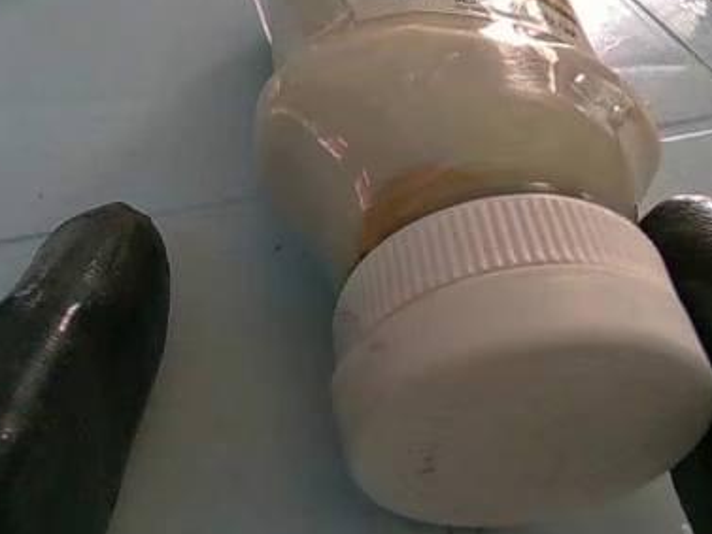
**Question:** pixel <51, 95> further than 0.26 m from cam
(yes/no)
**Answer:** no

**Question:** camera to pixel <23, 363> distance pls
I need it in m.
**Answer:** 0.067

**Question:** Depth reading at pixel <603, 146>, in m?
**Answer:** 0.088

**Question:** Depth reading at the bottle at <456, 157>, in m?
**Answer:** 0.083

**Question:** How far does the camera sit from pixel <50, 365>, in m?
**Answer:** 0.068

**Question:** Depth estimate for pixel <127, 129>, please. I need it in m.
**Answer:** 0.135

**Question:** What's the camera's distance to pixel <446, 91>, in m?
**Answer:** 0.086

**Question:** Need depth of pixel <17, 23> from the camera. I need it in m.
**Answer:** 0.156

